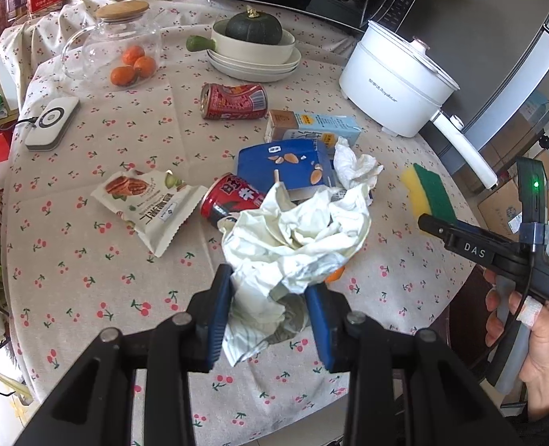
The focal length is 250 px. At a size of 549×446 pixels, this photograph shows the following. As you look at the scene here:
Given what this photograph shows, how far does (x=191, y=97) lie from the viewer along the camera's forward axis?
12.24 inches

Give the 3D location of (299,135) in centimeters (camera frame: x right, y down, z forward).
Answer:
(3.0, -10.4, 28.1)

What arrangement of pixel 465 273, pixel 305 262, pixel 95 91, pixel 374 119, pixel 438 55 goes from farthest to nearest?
1. pixel 438 55
2. pixel 374 119
3. pixel 465 273
4. pixel 95 91
5. pixel 305 262

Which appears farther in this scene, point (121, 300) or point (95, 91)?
point (95, 91)

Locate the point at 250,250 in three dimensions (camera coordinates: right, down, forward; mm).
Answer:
(-11, 13, 112)

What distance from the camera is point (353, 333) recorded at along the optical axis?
0.243 ft

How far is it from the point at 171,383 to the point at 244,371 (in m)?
0.15

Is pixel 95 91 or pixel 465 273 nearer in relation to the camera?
pixel 95 91

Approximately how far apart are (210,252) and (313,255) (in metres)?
0.14

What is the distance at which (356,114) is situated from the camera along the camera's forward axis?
1.419 ft

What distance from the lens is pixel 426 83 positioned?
323 mm

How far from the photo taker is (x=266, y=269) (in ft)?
0.34

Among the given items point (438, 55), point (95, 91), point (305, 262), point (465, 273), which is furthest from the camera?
point (438, 55)

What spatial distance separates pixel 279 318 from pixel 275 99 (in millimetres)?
354

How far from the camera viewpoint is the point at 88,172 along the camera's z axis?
0.21 m

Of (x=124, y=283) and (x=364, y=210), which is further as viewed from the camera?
(x=124, y=283)

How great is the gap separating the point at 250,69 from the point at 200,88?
0.08 m

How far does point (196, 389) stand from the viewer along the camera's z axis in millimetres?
160

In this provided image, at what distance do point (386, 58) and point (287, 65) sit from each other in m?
0.18

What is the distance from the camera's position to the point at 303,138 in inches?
11.22

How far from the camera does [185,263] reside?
209mm

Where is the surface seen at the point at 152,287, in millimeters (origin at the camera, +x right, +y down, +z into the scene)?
(-104, 57, 189)
